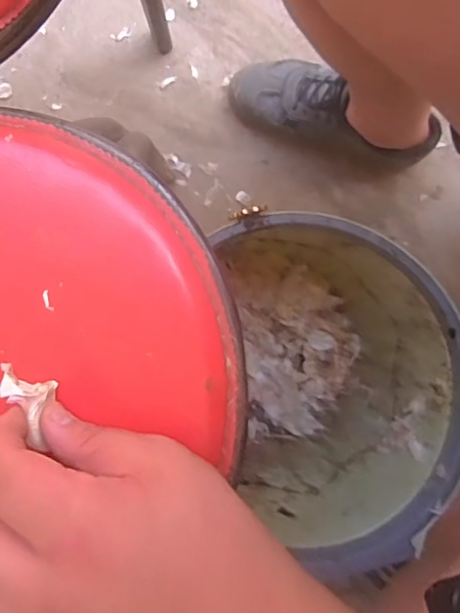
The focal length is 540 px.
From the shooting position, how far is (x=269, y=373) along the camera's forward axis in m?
0.644

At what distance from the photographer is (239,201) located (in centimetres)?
70.7

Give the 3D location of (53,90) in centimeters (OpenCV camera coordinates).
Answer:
(-24.0, -29.5, 67.4)

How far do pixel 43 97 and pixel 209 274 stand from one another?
0.529 meters

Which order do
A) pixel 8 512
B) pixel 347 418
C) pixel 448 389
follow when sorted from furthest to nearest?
pixel 347 418, pixel 448 389, pixel 8 512

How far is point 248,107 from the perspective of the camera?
0.673 meters

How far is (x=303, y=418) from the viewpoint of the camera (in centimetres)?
65.0

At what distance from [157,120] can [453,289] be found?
0.429 metres

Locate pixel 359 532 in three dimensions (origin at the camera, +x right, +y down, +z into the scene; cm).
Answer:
(9.3, 16.3, 48.5)

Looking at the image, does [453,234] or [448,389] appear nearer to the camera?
[448,389]

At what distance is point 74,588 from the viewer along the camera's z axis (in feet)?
0.688

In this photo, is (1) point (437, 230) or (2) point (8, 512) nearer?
(2) point (8, 512)

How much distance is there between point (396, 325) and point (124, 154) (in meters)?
0.358

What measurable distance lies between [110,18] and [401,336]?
1.763 feet

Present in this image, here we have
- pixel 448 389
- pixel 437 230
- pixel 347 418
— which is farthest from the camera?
pixel 437 230

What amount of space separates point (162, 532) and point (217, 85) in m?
0.613

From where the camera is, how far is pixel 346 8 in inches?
12.80

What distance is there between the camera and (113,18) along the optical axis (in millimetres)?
673

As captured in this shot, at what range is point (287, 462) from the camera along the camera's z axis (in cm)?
61.2

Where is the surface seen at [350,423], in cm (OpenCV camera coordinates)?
(11.8, 11.0, 62.8)

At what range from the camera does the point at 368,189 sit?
733 millimetres

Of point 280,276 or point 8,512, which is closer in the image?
point 8,512

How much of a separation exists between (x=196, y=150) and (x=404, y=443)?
1.336ft
